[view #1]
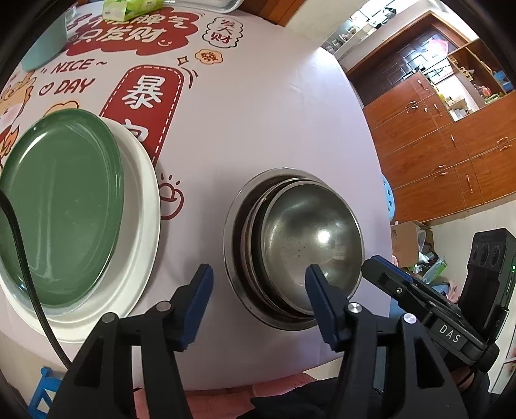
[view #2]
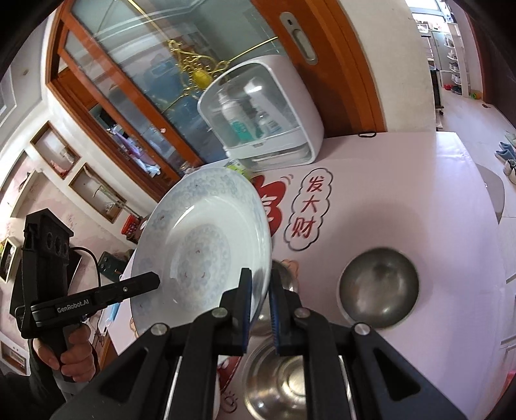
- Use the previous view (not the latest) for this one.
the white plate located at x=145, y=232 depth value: 15 cm
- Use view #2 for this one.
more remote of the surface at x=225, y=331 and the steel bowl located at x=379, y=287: the steel bowl located at x=379, y=287
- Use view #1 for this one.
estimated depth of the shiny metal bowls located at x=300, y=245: 16 cm
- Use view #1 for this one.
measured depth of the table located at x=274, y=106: 28 cm
